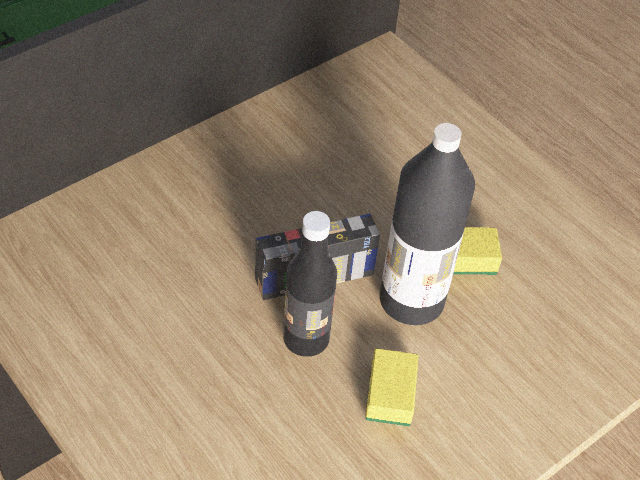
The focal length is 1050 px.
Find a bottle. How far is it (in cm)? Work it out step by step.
Location: (427, 229)
Edges: (393, 217), (463, 230)
Span in the image = √((463 − 393)² + (230 − 217)²) = 71 px
True span ≈ 8.4 cm
Depth = focal length × true span / span in the image = 1050 × 8.4 / 71 = 124.2 cm
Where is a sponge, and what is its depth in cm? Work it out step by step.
Location: (392, 387)
Edges: (388, 423), (396, 351)
Span in the image = √((396 − 388)² + (423 − 351)²) = 72 px
True span ≈ 9.1 cm
Depth = focal length × true span / span in the image = 1050 × 9.1 / 72 = 132.7 cm
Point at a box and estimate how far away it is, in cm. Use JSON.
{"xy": [343, 246], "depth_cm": 135.2}
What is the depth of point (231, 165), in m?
1.54
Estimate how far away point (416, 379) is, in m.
1.29
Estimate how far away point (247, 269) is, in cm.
141.9
